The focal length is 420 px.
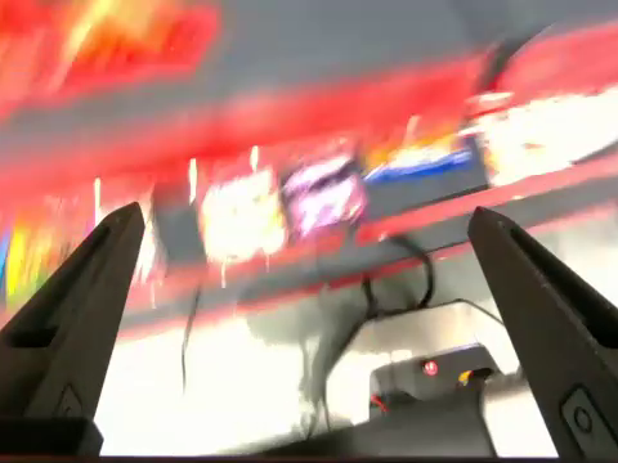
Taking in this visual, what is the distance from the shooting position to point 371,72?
0.229 m

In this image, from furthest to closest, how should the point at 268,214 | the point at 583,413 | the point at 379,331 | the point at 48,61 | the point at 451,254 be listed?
the point at 451,254
the point at 379,331
the point at 268,214
the point at 48,61
the point at 583,413

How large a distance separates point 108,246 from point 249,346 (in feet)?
3.274

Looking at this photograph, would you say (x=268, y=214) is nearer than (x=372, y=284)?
Yes

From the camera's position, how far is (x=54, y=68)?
206mm

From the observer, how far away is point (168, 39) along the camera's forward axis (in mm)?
213

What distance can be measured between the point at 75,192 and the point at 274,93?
122 millimetres

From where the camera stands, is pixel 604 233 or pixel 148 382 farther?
pixel 604 233

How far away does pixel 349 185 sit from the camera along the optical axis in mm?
636

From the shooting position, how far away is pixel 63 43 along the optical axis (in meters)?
0.199

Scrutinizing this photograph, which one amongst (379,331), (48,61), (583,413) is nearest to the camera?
(583,413)

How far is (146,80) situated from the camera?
0.706 ft

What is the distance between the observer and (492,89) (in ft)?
0.843

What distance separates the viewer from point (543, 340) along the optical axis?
9.9cm

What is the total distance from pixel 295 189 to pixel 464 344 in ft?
1.825

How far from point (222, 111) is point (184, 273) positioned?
0.450 meters

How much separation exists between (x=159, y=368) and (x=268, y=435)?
0.316 m

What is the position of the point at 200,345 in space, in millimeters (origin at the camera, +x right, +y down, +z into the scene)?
(-270, 282, 1030)

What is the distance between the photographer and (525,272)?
0.105 meters

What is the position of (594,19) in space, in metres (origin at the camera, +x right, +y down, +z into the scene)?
(0.156, -0.116, 0.250)

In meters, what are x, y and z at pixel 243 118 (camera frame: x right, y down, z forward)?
(-0.034, -0.057, 0.216)

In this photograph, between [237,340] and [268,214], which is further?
[237,340]

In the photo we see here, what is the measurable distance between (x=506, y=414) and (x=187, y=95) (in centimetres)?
30.7
